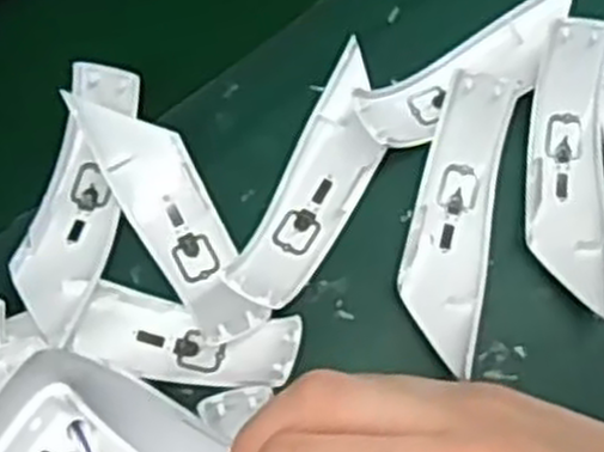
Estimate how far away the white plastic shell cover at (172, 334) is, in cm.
55.4
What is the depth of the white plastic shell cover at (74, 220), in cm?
57.4
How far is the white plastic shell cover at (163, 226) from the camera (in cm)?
57.7
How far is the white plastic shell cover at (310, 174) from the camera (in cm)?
58.1
